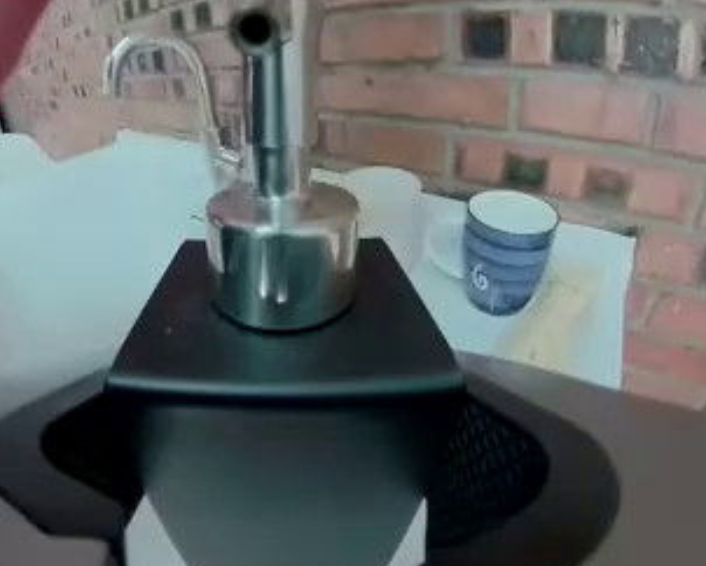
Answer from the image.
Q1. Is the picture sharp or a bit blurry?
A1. The picture is a bit blurry, with soft edges and little fine detail.

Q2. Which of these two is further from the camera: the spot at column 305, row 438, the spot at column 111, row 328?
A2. spot at column 111, row 328

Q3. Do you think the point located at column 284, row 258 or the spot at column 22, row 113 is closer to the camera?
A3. point located at column 284, row 258

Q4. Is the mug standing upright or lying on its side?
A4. The mug is standing upright.

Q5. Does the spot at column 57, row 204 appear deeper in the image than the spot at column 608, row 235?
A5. Yep

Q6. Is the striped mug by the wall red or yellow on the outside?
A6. Blue

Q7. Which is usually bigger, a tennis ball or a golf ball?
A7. A tennis ball is bigger than a golf ball.

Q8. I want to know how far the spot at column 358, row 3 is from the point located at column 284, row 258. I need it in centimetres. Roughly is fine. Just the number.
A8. 36

